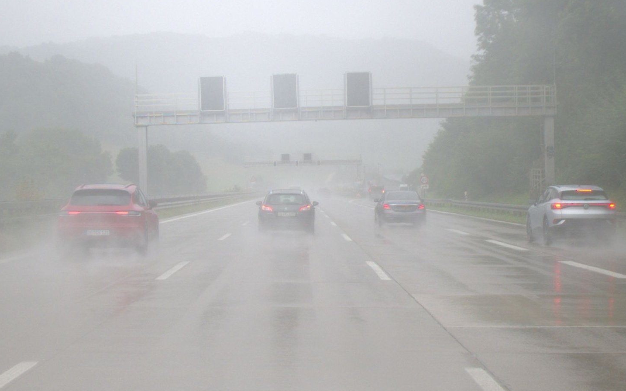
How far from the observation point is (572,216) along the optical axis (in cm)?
3721

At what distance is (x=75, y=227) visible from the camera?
2787cm

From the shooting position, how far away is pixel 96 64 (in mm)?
27986

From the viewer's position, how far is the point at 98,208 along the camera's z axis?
1184 inches

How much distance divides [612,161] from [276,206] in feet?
72.9

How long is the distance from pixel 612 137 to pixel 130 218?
3581 cm

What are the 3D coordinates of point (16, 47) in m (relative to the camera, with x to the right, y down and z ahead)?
(-5.57, -2.76, 27.69)

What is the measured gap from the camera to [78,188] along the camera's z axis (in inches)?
1100

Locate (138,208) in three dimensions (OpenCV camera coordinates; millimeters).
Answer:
(-3583, 262, 30290)

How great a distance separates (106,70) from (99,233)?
3.78m

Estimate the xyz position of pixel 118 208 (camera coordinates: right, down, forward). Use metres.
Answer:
(-3.98, 0.26, 30.21)

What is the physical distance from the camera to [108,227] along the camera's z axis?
98.4 feet

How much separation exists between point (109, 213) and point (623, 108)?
35.8 m

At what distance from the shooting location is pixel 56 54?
1093 inches

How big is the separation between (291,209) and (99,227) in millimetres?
15332

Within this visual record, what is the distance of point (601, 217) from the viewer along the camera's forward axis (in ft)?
122

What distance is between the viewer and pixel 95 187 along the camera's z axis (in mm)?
27878

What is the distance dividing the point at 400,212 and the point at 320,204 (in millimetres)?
11813
